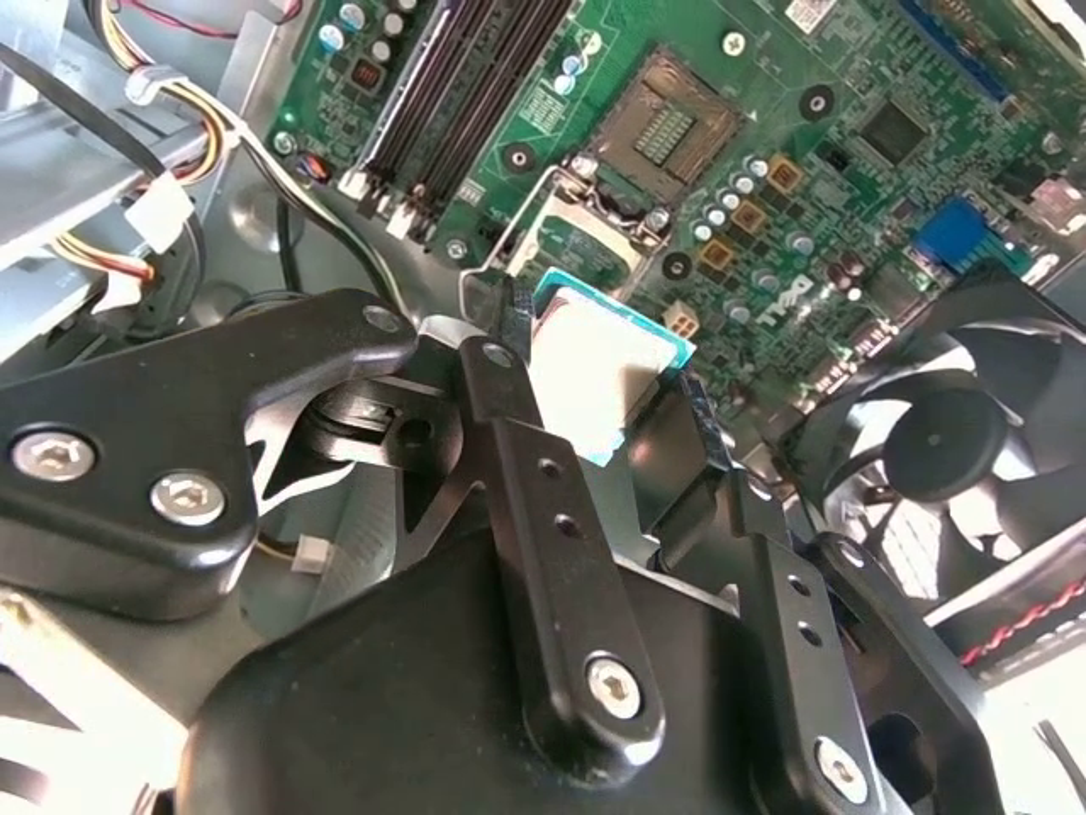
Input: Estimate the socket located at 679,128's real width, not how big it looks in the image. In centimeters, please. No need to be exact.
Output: Around 4 centimeters, I'd say.
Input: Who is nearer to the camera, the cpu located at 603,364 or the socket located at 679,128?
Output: The closer one is the cpu.
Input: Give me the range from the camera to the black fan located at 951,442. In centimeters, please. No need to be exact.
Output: The black fan located at 951,442 sits about 19 centimeters away.
